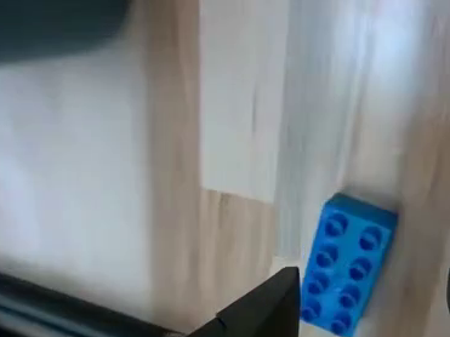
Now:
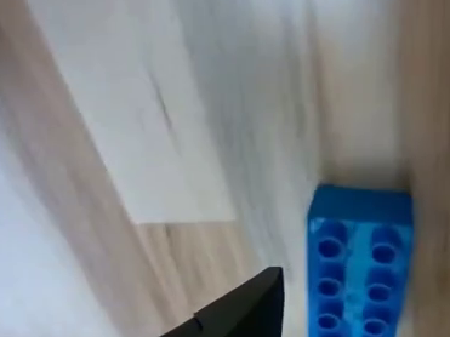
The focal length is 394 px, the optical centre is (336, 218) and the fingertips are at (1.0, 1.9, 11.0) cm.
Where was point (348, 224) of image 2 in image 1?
[350, 218]
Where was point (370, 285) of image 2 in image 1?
[352, 265]
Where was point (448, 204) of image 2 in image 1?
[422, 228]
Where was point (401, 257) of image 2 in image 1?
[378, 248]
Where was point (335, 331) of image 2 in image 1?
[318, 299]
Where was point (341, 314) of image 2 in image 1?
[326, 286]
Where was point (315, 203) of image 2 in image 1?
[332, 200]
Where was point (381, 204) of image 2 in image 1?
[376, 214]
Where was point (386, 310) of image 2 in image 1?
[357, 290]
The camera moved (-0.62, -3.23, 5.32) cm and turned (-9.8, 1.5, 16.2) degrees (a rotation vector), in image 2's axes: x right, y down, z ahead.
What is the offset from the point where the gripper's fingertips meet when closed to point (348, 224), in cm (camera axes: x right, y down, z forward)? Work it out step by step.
Same point in image 1: (350, 218)
Lens distortion: small
With the camera's turn undone = (350, 218) rotated by (9.8, -1.5, -16.2) degrees = (330, 148)
Disparity in y = 148 - 224 = -76 px
Pixels from centre = 148 - 218 = -70 px
Depth = (focal length * move down - pixels from centre * move ahead) / disparity = (394 * (-3.23) - (-70) * 5.32) / (-76) = (-1272.62 - (-372.4)) / (-76) = -900.22 / (-76) = 11.8 cm
Right of the camera = (x - centre x) * depth / focal length = (348 - 336) * 11.8 / 394 = 0.4 cm
Down from the camera = (y - centre y) * depth / focal length = (224 - 218) * 11.8 / 394 = 0.2 cm
Offset = (right, down, depth) - fingertips = (0.4, 0.2, 11.8) - (1.0, 1.9, 11.0) = (-0.6, -1.7, 0.8) cm
Would closing now pinch that exact spot? maybe
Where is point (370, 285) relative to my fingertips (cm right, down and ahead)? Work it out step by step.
Same point in image 1: (352, 265)
Lens distortion: small
With the camera's turn undone = (352, 265) rotated by (9.8, -1.5, -16.2) degrees = (345, 193)
Disparity in y = 193 - 285 = -92 px
Pixels from centre = 193 - 218 = -25 px
Depth = (focal length * move down - pixels from centre * move ahead) / disparity = (394 * (-3.23) - (-25) * 5.32) / (-92) = (-1272.62 - (-133)) / (-92) = -1139.62 / (-92) = 12.4 cm
Right of the camera = (x - centre x) * depth / focal length = (370 - 336) * 12.4 / 394 = 1.1 cm
Down from the camera = (y - centre y) * depth / focal length = (285 - 218) * 12.4 / 394 = 2.1 cm
Offset = (right, down, depth) - fingertips = (1.1, 2.1, 12.4) - (1.0, 1.9, 11.0) = (0.1, 0.2, 1.4) cm
Would closing now pinch that exact spot? maybe
